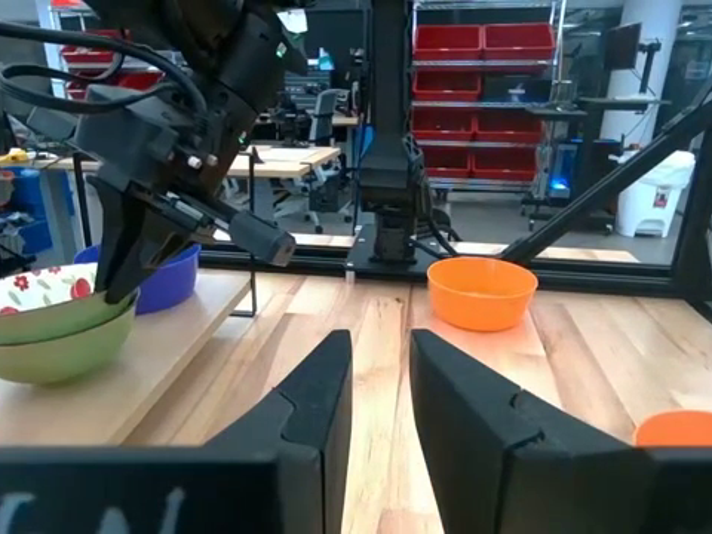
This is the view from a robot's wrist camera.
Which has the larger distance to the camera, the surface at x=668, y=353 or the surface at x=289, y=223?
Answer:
The surface at x=289, y=223.
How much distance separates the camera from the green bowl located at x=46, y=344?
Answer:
~0.3 m.
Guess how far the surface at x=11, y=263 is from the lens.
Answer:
~2.7 m.
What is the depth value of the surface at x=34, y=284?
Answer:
~0.4 m.
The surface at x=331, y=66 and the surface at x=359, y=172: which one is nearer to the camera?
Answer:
The surface at x=359, y=172.
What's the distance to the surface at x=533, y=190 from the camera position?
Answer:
~3.8 m.
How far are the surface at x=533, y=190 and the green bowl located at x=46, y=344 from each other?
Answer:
~3.9 m.
